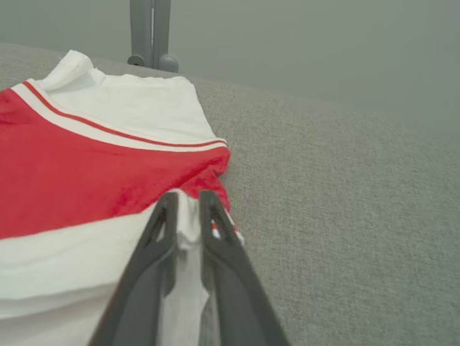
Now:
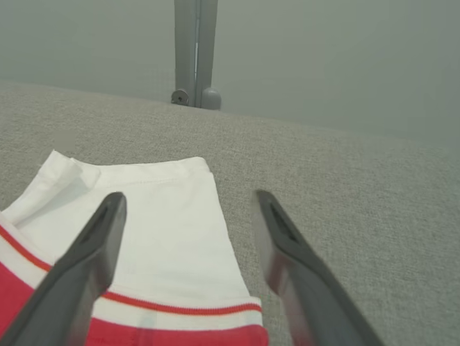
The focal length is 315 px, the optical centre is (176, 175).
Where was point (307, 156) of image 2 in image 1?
[241, 111]
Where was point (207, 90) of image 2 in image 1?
[164, 57]
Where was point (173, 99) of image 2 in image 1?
[131, 63]
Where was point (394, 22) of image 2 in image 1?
out of view
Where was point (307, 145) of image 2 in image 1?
[243, 102]
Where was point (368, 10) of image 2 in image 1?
out of view
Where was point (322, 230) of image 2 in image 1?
[244, 176]
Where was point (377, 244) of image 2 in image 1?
[294, 188]
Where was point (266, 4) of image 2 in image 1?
out of view
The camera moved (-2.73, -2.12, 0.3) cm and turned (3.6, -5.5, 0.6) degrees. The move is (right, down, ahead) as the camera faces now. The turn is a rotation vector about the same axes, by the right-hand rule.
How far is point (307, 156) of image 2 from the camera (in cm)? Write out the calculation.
Same point in image 1: (241, 111)
Lens distortion: small
Corrected for the turn = (241, 111) rotated by (-3.6, 5.5, -0.6) degrees = (272, 129)
Shift in x = 272 − 307 = -35 px
Pixels from centre = 272 − 176 = 96 px
Depth = (focal length × move right − pixels from centre × move ahead) ÷ shift = (315 × (-2.73) − 96 × 0.3) ÷ (-35) = (-859.95 − 28.8) ÷ (-35) = -888.75 ÷ (-35) = 25.4 cm
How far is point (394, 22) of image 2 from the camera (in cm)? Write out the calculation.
Same point in image 1: out of view, so can't triangulate
Depth by eye ≈ 43.8 cm
